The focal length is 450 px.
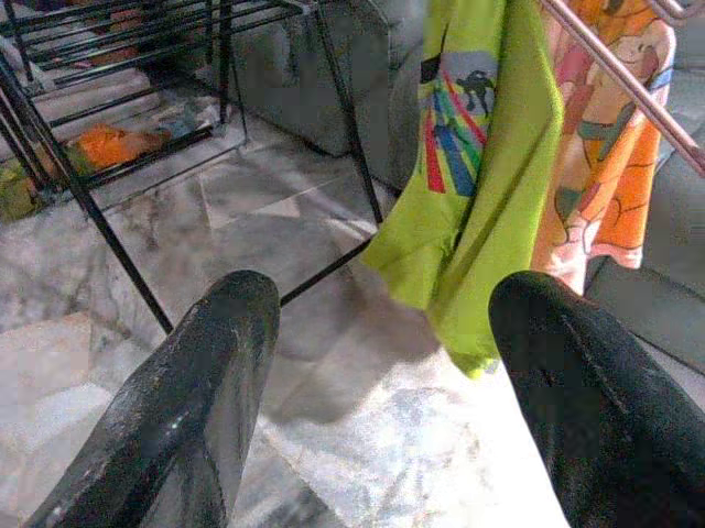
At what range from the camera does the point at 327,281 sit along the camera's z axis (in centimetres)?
102.6

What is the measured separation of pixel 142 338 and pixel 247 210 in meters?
0.431

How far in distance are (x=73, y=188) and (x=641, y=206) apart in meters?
0.760

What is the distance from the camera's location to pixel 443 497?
719 mm

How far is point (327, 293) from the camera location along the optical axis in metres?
1.003

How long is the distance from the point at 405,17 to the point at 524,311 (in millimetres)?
955

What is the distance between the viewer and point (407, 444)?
77.7 cm

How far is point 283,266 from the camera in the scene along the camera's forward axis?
105.6 centimetres

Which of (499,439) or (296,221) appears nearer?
(499,439)

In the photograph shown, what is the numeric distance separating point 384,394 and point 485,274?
465 millimetres

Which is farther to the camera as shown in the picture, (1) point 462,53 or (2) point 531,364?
(1) point 462,53

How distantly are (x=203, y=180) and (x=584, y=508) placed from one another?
1342mm

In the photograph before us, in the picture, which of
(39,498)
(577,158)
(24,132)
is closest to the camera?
(577,158)

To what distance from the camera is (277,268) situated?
1.053 m

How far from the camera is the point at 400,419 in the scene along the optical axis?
2.650 feet

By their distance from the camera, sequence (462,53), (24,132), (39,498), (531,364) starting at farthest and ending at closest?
(24,132) > (39,498) > (462,53) > (531,364)

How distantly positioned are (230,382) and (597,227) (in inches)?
21.76

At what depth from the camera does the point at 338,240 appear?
3.674 feet

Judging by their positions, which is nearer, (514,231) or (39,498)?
(514,231)

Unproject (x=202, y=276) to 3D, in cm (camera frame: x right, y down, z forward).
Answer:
(-35.7, 2.9, 103.4)

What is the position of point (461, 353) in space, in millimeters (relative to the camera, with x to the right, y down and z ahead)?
(120, 103, 513)

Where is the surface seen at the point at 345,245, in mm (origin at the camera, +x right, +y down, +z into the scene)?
(-28, -45, 1107)

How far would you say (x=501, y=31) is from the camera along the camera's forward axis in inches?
14.63
